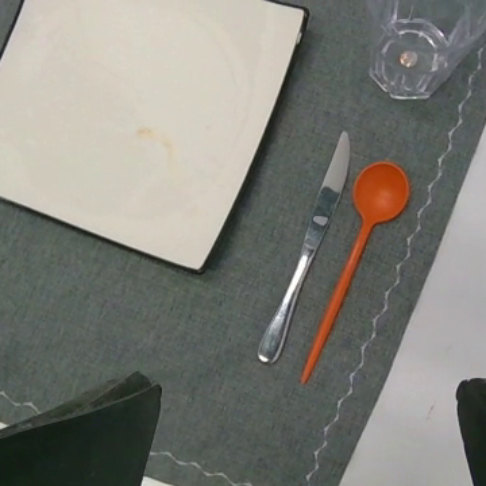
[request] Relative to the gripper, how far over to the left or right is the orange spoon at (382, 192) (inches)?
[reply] Right 2.1 inches
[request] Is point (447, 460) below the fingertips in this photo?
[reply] Yes
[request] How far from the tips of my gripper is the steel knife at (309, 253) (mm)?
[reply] 261 millimetres
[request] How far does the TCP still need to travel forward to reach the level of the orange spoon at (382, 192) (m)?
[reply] 0.243 metres
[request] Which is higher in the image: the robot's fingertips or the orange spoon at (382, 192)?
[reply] The orange spoon at (382, 192)
